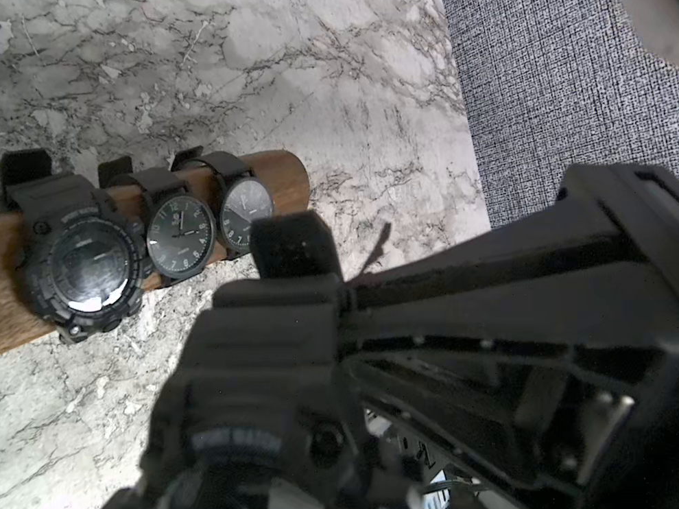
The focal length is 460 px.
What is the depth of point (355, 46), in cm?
49.5
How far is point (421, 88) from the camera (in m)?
0.58
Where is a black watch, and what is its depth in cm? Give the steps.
Pixel: (85, 269)
Endpoints: (63, 173), (98, 331)
Apparent size = sqrt((98 - 63)^2 + (331 - 173)^2) = 162 px
Actual size: about 6.4 cm
Distance = focal length * actual size / apparent size = 460 * 6.4 / 162 = 18.2 cm
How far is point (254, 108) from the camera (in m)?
0.39
